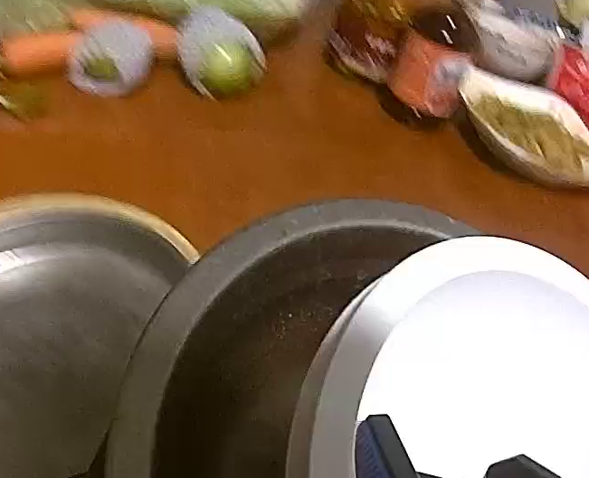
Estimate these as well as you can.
I'm trying to tell which is farther from the camera, pixel x=317, y=153 or the stacked plates @ x=517, y=432. pixel x=317, y=153
I'm trying to tell which is farther from the camera, pixel x=281, y=28 or pixel x=223, y=192. pixel x=281, y=28
I'm trying to tell which is farther from the camera, pixel x=277, y=224 or pixel x=150, y=152. pixel x=150, y=152
I'm trying to tell which is farther from the camera, pixel x=6, y=70 or pixel x=493, y=40. pixel x=493, y=40
